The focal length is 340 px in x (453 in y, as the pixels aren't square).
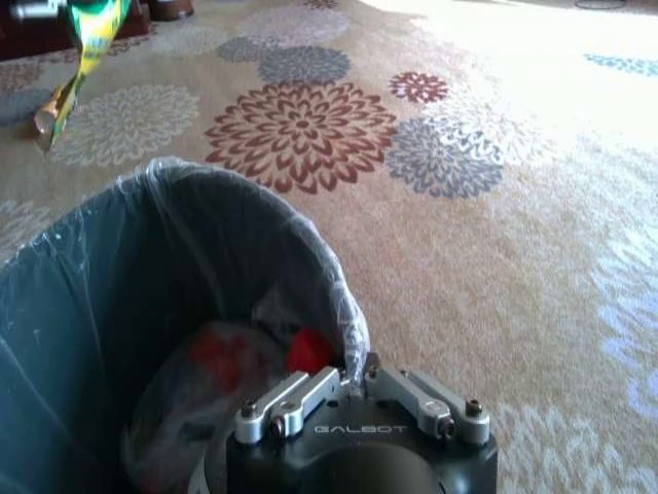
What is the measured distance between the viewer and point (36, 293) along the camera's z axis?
183 millimetres

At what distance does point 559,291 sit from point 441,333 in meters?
0.24

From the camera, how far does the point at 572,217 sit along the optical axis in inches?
29.23

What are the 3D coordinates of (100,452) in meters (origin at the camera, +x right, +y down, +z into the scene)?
(-0.154, 0.099, 0.220)

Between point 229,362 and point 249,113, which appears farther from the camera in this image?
point 249,113

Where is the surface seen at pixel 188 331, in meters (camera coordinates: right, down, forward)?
(-0.107, 0.044, 0.249)

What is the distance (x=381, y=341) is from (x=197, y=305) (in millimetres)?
371

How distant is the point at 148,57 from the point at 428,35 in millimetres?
1225

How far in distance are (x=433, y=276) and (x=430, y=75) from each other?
81.5 centimetres

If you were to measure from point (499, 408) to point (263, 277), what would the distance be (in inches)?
16.68

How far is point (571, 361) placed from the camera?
53.0cm

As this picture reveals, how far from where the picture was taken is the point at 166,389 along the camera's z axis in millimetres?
236

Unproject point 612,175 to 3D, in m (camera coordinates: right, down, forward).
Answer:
(0.699, -0.145, 0.835)

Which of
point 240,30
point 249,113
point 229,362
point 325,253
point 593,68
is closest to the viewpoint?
point 325,253

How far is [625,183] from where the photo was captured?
814 millimetres

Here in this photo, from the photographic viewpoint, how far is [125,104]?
1.13 metres

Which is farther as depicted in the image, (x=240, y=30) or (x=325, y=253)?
(x=240, y=30)

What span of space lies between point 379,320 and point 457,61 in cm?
107.3

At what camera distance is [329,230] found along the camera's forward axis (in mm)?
730

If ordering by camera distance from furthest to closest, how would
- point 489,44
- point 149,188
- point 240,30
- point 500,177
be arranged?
point 240,30
point 489,44
point 500,177
point 149,188

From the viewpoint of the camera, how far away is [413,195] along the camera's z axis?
2.630ft

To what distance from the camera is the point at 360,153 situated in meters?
0.91

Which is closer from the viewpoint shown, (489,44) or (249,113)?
(249,113)
